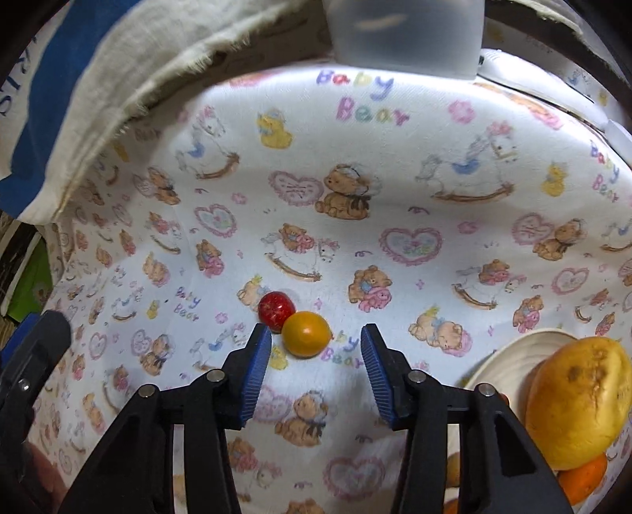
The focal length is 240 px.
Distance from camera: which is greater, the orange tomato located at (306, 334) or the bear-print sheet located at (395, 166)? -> the orange tomato
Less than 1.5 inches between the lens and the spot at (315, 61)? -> no
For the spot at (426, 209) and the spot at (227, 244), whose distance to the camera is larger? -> the spot at (227, 244)
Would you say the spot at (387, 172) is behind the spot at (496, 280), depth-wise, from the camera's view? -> no
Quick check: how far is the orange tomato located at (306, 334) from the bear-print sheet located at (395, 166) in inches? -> 4.1 inches
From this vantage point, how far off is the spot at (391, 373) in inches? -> 3.2 inches
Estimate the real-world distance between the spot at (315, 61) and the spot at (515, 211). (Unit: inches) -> 4.9 inches
